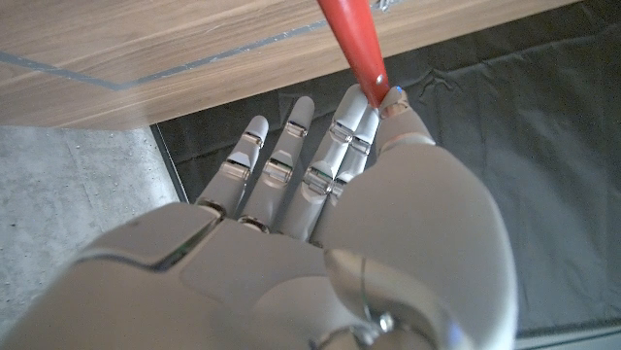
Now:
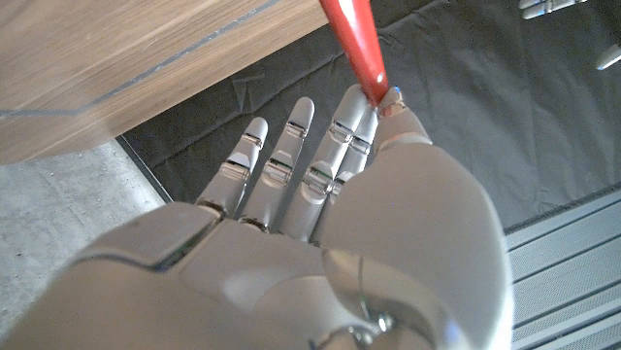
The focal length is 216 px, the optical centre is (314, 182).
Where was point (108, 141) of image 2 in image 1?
[142, 127]
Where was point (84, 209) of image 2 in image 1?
[98, 190]
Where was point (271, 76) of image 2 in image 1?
[319, 97]
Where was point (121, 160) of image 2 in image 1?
[149, 149]
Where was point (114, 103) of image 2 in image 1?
[159, 87]
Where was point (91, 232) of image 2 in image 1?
[97, 217]
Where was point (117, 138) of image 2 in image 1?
[152, 127]
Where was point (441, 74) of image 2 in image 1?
[503, 131]
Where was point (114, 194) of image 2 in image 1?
[133, 182]
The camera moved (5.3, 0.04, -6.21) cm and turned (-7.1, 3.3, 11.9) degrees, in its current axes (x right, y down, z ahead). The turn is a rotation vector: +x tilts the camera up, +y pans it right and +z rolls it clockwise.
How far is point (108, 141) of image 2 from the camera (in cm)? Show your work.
Match in image 1: (142, 127)
Lens distortion: small
With the camera's turn undone = (142, 127) rotated by (7.1, -3.3, -11.9) degrees = (104, 136)
Parallax in y = 136 - 141 = -5 px, too small to triangulate
Depth ≈ 62.1 cm
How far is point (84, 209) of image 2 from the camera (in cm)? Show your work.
Match in image 1: (98, 190)
Lens distortion: small
With the camera's turn undone = (98, 190) rotated by (7.1, -3.3, -11.9) degrees = (78, 211)
Parallax in x = 78 - 84 = -6 px, too small to triangulate
Depth ≈ 53.3 cm
